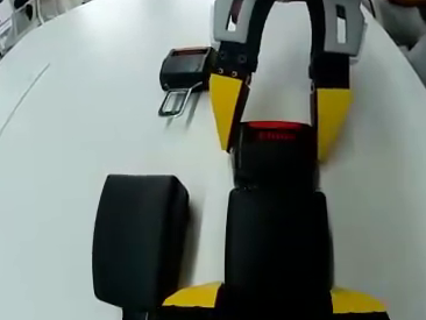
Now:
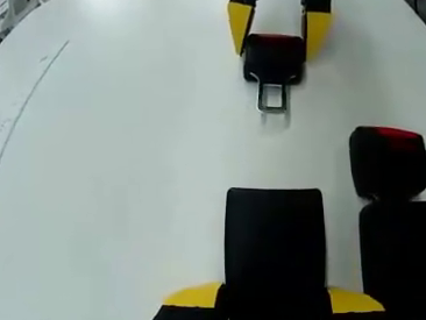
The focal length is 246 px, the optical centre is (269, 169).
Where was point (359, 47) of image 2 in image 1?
[290, 51]
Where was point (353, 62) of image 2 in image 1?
[278, 65]
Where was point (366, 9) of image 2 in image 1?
hidden
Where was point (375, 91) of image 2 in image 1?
[294, 89]
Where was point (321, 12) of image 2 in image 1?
moved
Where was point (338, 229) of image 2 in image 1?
[217, 220]
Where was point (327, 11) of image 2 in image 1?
moved
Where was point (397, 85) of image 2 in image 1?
hidden
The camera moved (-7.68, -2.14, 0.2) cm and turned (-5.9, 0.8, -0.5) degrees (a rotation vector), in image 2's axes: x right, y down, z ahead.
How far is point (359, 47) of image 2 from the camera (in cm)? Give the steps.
In image 1: (290, 51)
Lens distortion: too large to triangulate
Estimated depth ≈ 23.2 cm
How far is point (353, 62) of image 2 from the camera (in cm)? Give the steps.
In image 1: (278, 65)
Lens distortion: too large to triangulate
Estimated depth ≈ 21.9 cm
